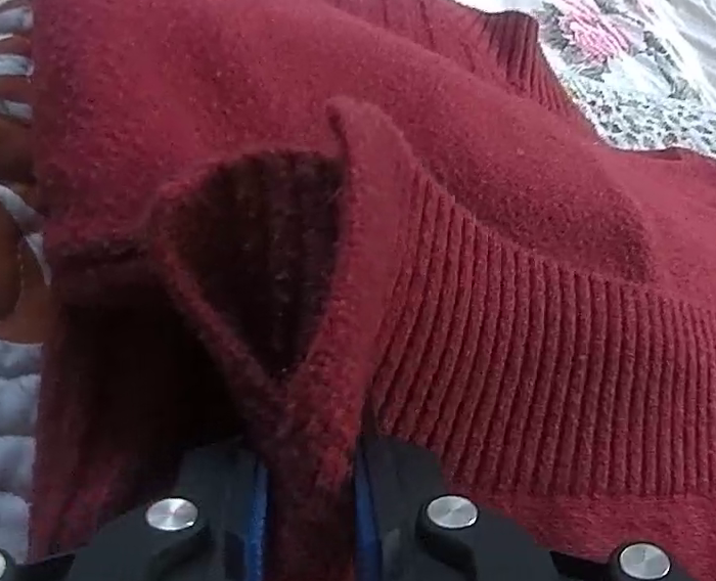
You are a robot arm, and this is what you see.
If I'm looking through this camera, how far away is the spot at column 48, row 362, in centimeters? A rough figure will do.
About 13 centimeters.

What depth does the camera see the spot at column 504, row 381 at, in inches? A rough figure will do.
About 6 inches.

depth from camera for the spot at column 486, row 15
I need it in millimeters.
About 354 millimeters.

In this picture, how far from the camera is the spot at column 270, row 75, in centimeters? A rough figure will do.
About 17 centimeters.

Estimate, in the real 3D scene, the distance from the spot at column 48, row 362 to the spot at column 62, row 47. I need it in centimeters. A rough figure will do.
About 8 centimeters.

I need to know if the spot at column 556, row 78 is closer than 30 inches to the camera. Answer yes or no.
Yes.

